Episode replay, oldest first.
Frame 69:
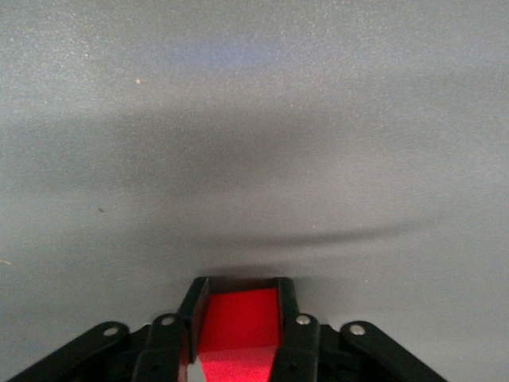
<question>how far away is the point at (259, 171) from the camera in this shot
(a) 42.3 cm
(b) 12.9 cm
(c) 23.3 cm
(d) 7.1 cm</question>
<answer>(b) 12.9 cm</answer>
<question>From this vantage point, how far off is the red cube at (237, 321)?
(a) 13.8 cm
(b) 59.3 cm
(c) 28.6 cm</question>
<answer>(a) 13.8 cm</answer>
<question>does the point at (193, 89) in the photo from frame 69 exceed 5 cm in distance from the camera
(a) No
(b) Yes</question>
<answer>(b) Yes</answer>
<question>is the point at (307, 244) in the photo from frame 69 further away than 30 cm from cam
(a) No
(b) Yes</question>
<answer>(a) No</answer>
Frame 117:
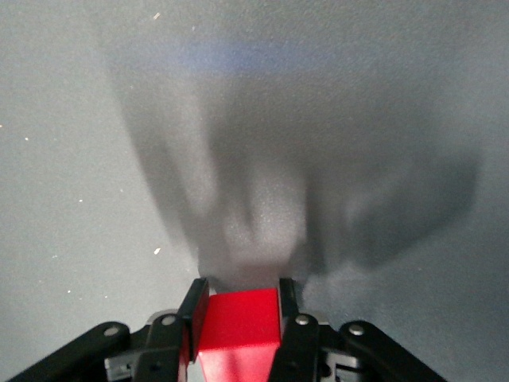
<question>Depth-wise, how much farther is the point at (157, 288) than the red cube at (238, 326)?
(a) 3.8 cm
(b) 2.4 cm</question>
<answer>(a) 3.8 cm</answer>
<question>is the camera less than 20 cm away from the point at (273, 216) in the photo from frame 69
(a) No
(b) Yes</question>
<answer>(b) Yes</answer>
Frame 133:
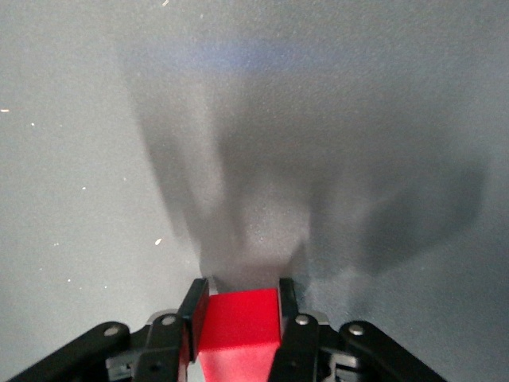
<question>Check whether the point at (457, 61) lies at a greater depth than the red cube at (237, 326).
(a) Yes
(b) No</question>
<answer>(b) No</answer>
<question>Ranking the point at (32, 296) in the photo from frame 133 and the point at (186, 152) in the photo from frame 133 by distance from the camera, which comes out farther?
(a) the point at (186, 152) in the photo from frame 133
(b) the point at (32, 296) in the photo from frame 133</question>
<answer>(b) the point at (32, 296) in the photo from frame 133</answer>
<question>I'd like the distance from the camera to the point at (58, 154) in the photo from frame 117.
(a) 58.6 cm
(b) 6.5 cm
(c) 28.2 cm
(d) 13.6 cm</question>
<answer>(d) 13.6 cm</answer>
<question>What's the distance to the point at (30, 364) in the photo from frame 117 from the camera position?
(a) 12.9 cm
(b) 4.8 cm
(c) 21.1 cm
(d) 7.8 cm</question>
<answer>(c) 21.1 cm</answer>
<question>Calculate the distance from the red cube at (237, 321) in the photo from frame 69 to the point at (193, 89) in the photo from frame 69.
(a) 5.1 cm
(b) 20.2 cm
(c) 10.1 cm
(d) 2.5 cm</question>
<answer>(c) 10.1 cm</answer>
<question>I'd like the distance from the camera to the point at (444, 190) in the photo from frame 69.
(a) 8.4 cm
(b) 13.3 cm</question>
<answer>(b) 13.3 cm</answer>
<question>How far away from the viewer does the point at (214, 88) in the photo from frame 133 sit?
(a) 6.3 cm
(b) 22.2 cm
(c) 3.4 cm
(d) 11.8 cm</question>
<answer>(d) 11.8 cm</answer>
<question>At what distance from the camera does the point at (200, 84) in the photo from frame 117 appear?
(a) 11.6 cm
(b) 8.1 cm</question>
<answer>(a) 11.6 cm</answer>
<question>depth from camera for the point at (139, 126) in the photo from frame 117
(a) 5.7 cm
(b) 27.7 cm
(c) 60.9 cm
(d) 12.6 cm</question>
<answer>(d) 12.6 cm</answer>
